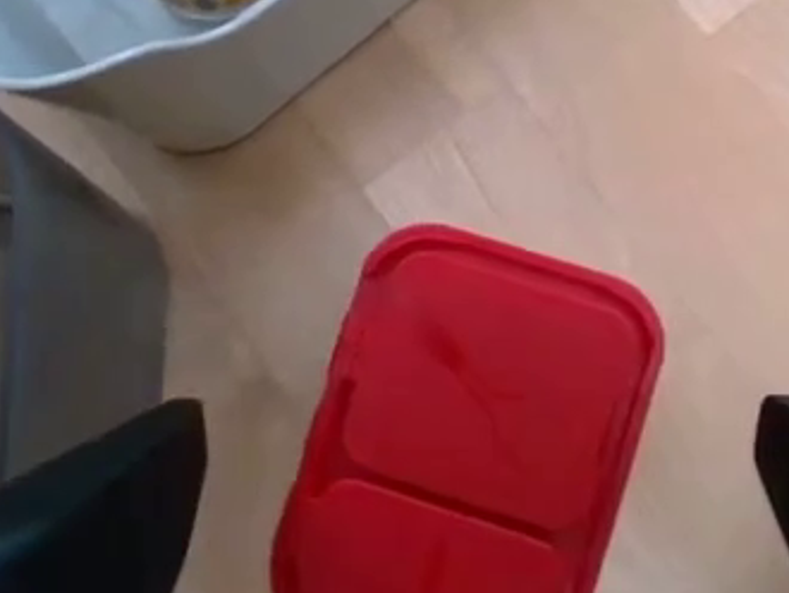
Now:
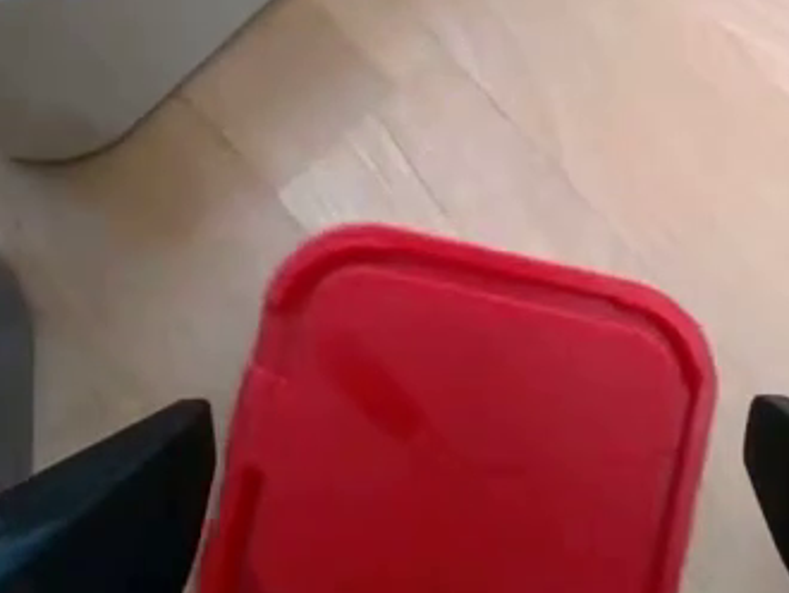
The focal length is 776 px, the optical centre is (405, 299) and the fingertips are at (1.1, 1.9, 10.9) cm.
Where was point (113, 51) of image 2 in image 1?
[253, 77]
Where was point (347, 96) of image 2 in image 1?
[425, 113]
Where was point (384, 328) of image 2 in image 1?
[437, 295]
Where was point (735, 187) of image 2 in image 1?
[739, 209]
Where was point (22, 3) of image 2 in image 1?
[203, 51]
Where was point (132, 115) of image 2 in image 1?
[256, 121]
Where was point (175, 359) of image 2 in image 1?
[270, 310]
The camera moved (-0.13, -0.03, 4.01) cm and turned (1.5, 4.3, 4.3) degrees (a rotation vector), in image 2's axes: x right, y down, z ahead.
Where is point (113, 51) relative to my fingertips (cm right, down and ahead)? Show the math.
Same point in image 1: (253, 77)
Lens distortion: small
Without the rotation = (253, 77) rotated by (-1.5, -4.3, -4.3) degrees = (177, 109)
Shift in x = 177 - 113 = 64 px
Pixels from centre = 177 - 405 = -228 px
Depth = (focal length * move right - pixels from centre * move ahead) / shift = (776 * (-0.13) - (-228) * 4.01) / 64 = (-100.88 - (-914.28)) / 64 = 813.4 / 64 = 12.7 cm
Right of the camera = (x - centre x) * depth / focal length = (113 - 405) * 12.7 / 776 = -4.8 cm
Down from the camera = (y - centre y) * depth / focal length = (51 - 299) * 12.7 / 776 = -4.1 cm
From the fingertips = (right, down, depth) - fingertips = (-4.8, -4.1, 12.7) - (1.1, 1.9, 10.9) = (-5.9, -6.0, 1.8) cm
Between the fingers? no
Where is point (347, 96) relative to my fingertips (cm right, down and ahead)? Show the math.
Same point in image 1: (425, 113)
Lens distortion: small
Without the rotation = (425, 113) rotated by (-1.5, -4.3, -4.3) degrees = (354, 135)
Shift in y = 135 - 96 = 39 px
Pixels from centre = 135 - 299 = -164 px
Depth = (focal length * move down - pixels from centre * move ahead) / shift = (776 * (-0.03) - (-164) * 4.01) / 39 = (-23.28 - (-657.64)) / 39 = 634.36 / 39 = 16.3 cm
Right of the camera = (x - centre x) * depth / focal length = (347 - 405) * 16.3 / 776 = -1.2 cm
Down from the camera = (y - centre y) * depth / focal length = (96 - 299) * 16.3 / 776 = -4.3 cm
From the fingertips = (right, down, depth) - fingertips = (-1.2, -4.3, 16.3) - (1.1, 1.9, 10.9) = (-2.3, -6.2, 5.4) cm
Between the fingers? no
